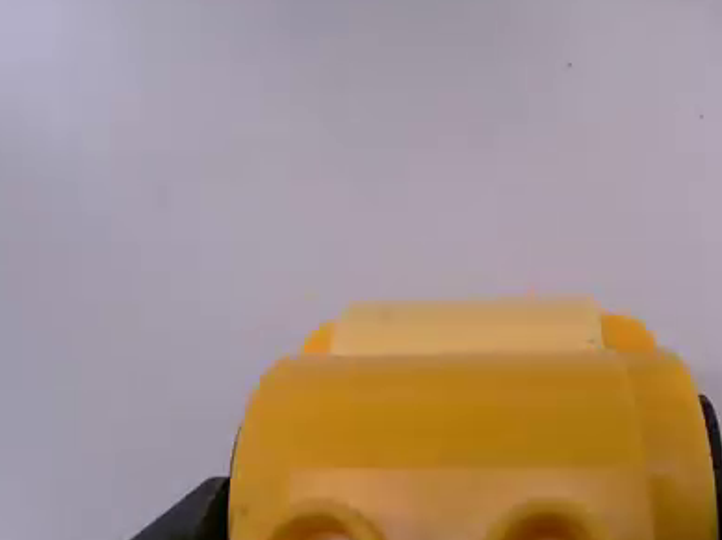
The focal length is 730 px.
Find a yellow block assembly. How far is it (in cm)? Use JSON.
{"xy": [474, 490], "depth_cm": 7.0}
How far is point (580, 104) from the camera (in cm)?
15.2
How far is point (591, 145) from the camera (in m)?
0.146
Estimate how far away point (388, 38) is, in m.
0.166
